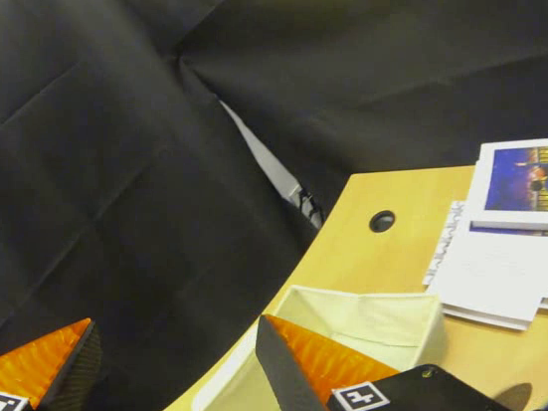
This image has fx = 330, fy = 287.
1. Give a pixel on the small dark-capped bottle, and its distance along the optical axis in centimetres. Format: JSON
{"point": null, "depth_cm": null}
